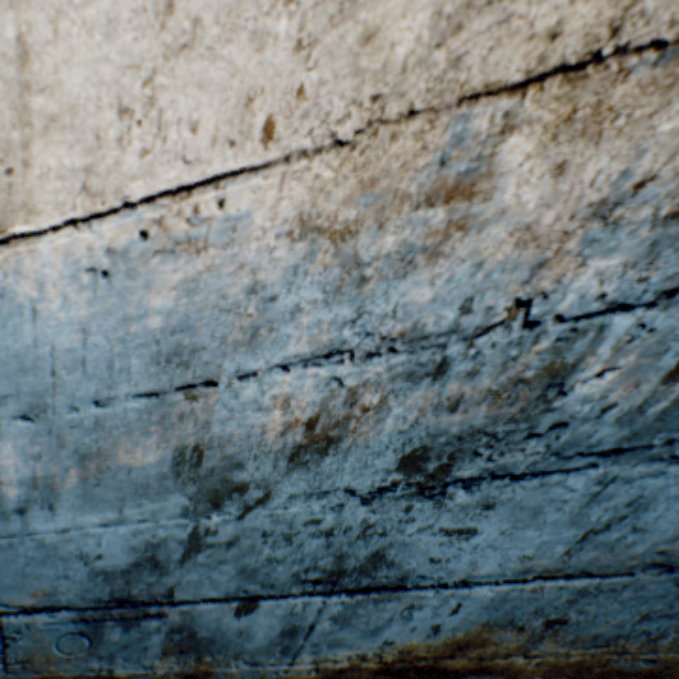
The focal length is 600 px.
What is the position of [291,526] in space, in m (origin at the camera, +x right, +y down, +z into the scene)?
(-0.08, 0.30, 1.03)

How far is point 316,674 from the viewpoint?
1370 millimetres

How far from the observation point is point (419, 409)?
2.66 ft

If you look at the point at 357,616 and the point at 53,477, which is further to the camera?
the point at 357,616

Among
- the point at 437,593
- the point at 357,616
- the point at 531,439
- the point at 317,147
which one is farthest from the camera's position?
the point at 357,616

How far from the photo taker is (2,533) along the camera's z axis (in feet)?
3.84

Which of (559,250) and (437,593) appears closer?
(559,250)

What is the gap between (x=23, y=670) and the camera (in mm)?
1577

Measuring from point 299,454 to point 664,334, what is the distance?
52 centimetres

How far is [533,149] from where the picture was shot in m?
0.56

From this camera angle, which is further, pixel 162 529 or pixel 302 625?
pixel 302 625

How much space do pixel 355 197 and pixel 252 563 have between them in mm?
754

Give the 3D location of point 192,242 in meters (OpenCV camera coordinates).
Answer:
(-0.17, -0.11, 0.69)

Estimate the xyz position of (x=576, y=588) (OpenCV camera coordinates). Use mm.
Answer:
(394, 404, 1029)

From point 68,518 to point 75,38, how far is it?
2.77 feet

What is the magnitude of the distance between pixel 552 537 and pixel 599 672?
440mm

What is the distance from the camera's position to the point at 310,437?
88 centimetres

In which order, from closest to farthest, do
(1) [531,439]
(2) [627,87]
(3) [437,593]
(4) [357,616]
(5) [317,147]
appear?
(2) [627,87] → (5) [317,147] → (1) [531,439] → (3) [437,593] → (4) [357,616]

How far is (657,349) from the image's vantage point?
0.70m

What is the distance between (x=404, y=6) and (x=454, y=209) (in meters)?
0.20

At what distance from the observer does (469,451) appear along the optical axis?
0.85 metres

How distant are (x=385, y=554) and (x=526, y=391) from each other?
431 millimetres

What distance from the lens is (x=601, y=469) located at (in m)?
0.84
